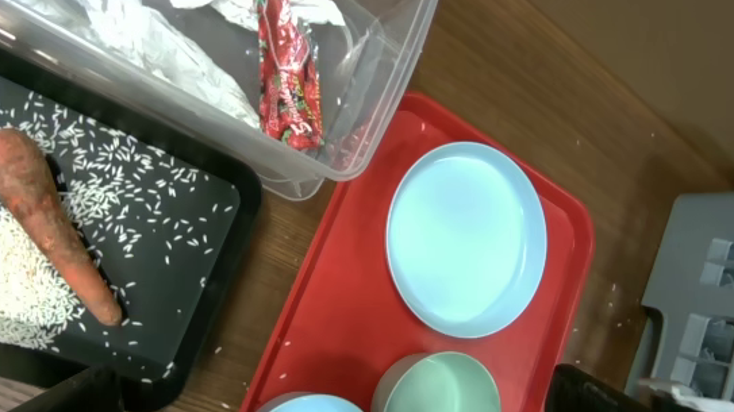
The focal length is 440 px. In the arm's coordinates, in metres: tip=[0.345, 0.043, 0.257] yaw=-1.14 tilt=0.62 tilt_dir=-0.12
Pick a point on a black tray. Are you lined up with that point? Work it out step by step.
Black tray: pixel (181, 310)
Going straight down, the gripper lands at: (216, 295)
Offset right in the image ≈ -0.024 m
Offset up in the image ≈ -0.011 m
Image right, in the arm's axes = (cos(yaw), sin(yaw)) = (cos(-1.14), sin(-1.14)) = (0.418, -0.909)
Image up, in the arm's axes = (-sin(yaw), cos(yaw)) = (0.909, 0.418)
Move = offset right × image right + offset up × image up = -0.024 × (0.418, -0.909) + (-0.011) × (0.909, 0.418) = (-0.020, 0.017) m
Target = tip + move = (0.345, 0.043) + (-0.020, 0.017) = (0.325, 0.060) m
Distance to move = √((-0.020)² + 0.017²) = 0.026 m
Lined up (within 0.02 m)? 0.026 ≥ 0.02, so no
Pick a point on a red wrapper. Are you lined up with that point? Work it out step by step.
Red wrapper: pixel (289, 107)
Going straight down, the gripper lands at: (216, 295)
Offset right in the image ≈ 0.055 m
Offset up in the image ≈ 0.152 m
Image right, in the arm's axes = (cos(yaw), sin(yaw)) = (cos(-1.14), sin(-1.14)) = (0.418, -0.909)
Image up, in the arm's axes = (-sin(yaw), cos(yaw)) = (0.909, 0.418)
Move = offset right × image right + offset up × image up = 0.055 × (0.418, -0.909) + 0.152 × (0.909, 0.418) = (0.161, 0.014) m
Target = tip + move = (0.345, 0.043) + (0.161, 0.014) = (0.506, 0.057) m
Distance to move = √(0.161² + 0.014²) = 0.162 m
Lined up (within 0.02 m)? 0.162 ≥ 0.02, so no
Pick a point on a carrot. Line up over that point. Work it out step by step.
Carrot: pixel (10, 161)
Going straight down, the gripper lands at: (216, 295)
Offset right in the image ≈ -0.129 m
Offset up in the image ≈ 0.087 m
Image right, in the arm's axes = (cos(yaw), sin(yaw)) = (cos(-1.14), sin(-1.14)) = (0.418, -0.909)
Image up, in the arm's axes = (-sin(yaw), cos(yaw)) = (0.909, 0.418)
Move = offset right × image right + offset up × image up = -0.129 × (0.418, -0.909) + 0.087 × (0.909, 0.418) = (0.025, 0.154) m
Target = tip + move = (0.345, 0.043) + (0.025, 0.154) = (0.370, 0.197) m
Distance to move = √(0.025² + 0.154²) = 0.156 m
Lined up already (within 0.02 m)? 0.156 ≥ 0.02, so no
